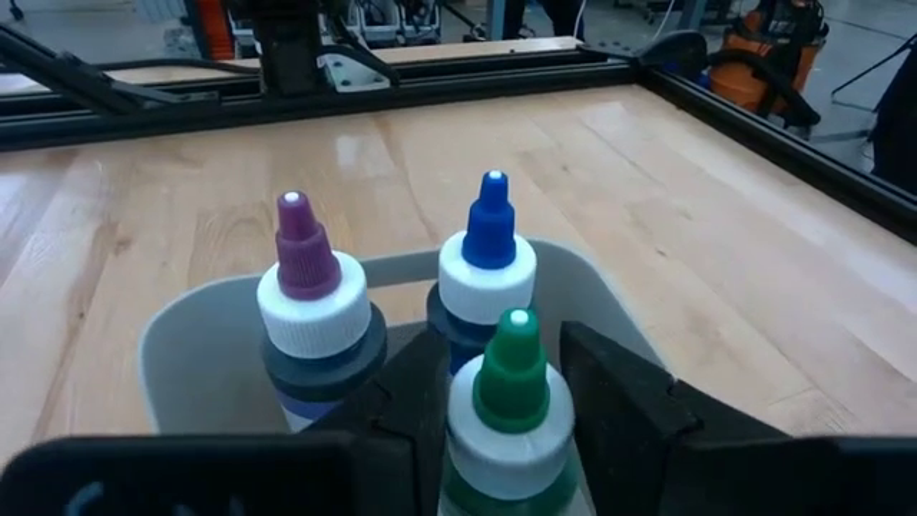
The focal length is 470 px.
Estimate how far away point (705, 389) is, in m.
0.215
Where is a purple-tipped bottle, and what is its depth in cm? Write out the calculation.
Pixel: (323, 349)
Edges: (265, 322), (366, 281)
Apparent size = √((366 - 265)² + (322 - 281)²) = 109 px
Actual size ≈ 2.6 cm
Depth = focal length × actual size / apparent size = 470 × 2.6 / 109 = 11.2 cm
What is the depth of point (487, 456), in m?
0.088
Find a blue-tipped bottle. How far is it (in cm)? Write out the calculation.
Pixel: (485, 285)
Edges: (440, 252), (530, 304)
Apparent size = √((530 - 440)² + (304 - 252)²) = 104 px
Actual size ≈ 2.8 cm
Depth = focal length × actual size / apparent size = 470 × 2.8 / 104 = 12.7 cm
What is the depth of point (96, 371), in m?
0.212
